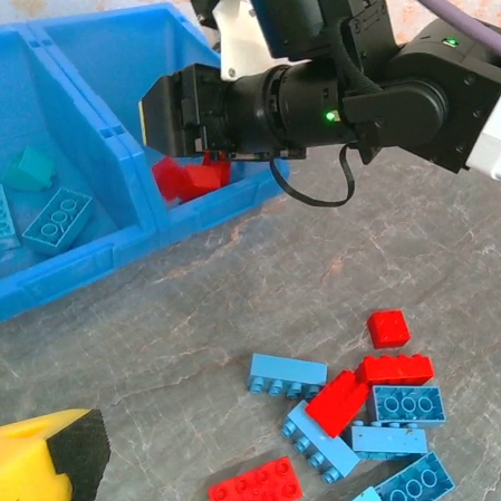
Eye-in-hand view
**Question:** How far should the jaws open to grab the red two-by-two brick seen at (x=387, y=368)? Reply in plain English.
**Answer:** The width of the red two-by-two brick seen at (x=387, y=368) is 2.4 centimetres.

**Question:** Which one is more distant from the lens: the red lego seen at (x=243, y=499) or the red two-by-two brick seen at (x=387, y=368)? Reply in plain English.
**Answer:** Of the red lego seen at (x=243, y=499) and the red two-by-two brick seen at (x=387, y=368), the more distant from the viewpoint is the red two-by-two brick.

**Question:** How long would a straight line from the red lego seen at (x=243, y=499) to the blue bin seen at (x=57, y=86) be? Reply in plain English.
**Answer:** In the real scene, the red lego seen at (x=243, y=499) and the blue bin seen at (x=57, y=86) are separated by 37.9 centimetres, point to point.

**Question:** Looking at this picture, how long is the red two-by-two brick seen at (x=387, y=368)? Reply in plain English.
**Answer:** The true length of the red two-by-two brick seen at (x=387, y=368), not its pixel size, is 7.1 centimetres.

